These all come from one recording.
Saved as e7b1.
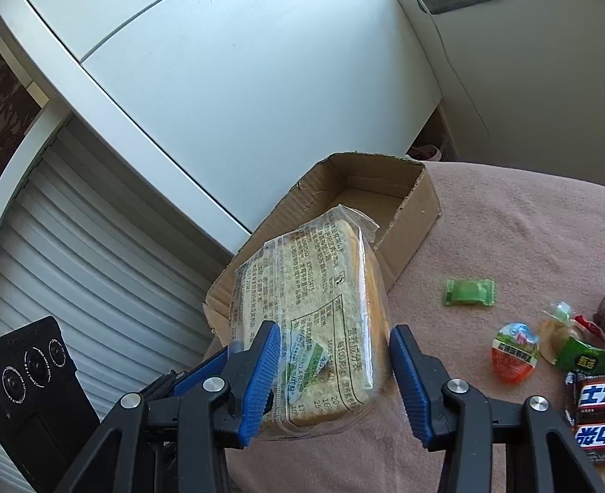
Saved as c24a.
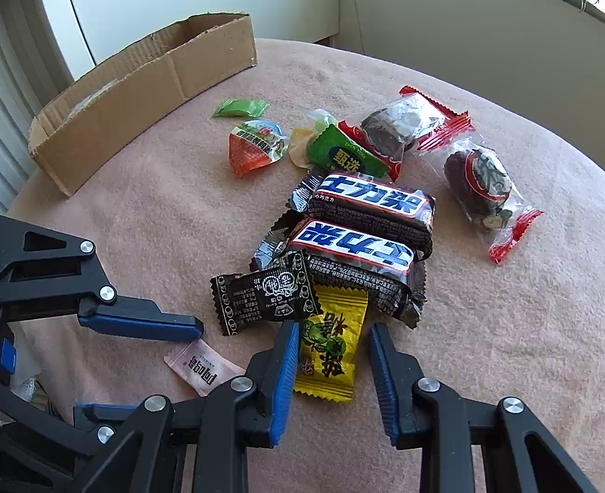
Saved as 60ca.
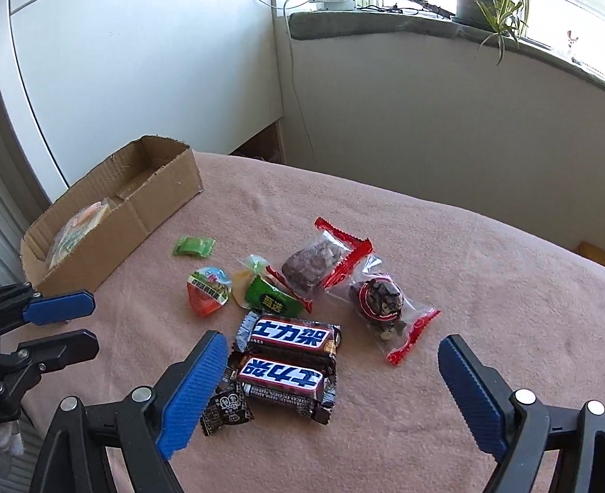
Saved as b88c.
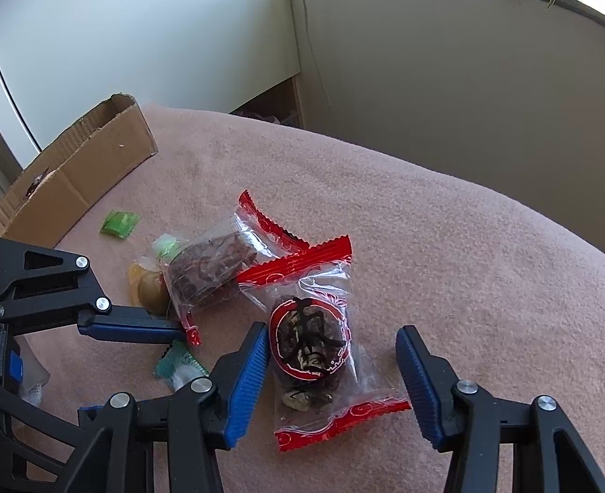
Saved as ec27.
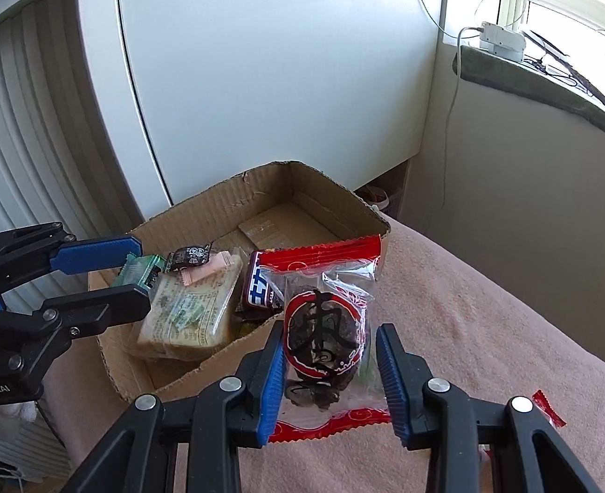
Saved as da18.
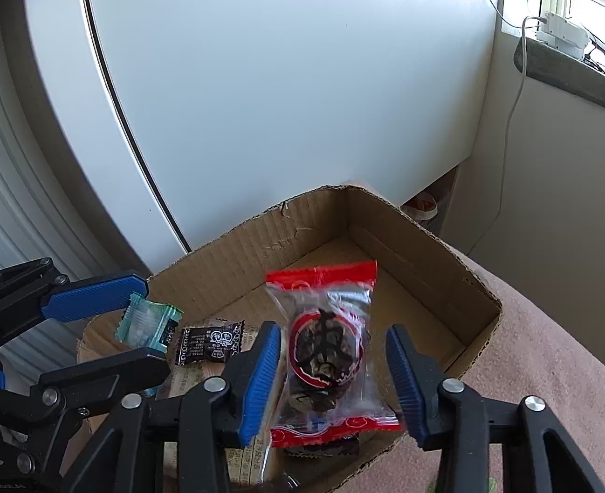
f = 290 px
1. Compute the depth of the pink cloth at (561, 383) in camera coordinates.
140 millimetres
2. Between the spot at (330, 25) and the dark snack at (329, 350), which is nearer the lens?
The dark snack at (329, 350)
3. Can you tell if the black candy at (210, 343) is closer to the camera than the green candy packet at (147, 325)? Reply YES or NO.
NO
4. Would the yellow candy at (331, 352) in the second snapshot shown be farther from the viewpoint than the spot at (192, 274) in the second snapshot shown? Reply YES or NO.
NO
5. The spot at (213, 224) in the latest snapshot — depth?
263 millimetres
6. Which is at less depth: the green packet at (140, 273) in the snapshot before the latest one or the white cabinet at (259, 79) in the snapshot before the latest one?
The green packet
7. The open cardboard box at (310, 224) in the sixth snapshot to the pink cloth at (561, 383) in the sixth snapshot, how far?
263 millimetres
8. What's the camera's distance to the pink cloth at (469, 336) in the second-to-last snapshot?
223 millimetres
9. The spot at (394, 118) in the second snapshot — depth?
152 millimetres
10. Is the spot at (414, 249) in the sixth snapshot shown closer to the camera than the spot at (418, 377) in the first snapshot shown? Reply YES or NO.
NO
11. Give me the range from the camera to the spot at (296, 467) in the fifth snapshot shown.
163 millimetres
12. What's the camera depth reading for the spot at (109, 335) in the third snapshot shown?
224 millimetres
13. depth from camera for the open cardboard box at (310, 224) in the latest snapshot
248 millimetres
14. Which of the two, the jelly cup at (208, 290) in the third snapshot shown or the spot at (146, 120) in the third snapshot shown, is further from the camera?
The spot at (146, 120) in the third snapshot shown
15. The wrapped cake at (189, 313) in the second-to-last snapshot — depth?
220 millimetres
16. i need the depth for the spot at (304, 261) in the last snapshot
255 millimetres
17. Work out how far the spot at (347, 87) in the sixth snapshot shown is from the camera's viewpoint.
266 millimetres
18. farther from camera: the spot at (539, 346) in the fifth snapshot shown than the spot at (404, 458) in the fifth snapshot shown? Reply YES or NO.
YES
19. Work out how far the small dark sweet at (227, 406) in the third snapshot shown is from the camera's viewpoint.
164 millimetres
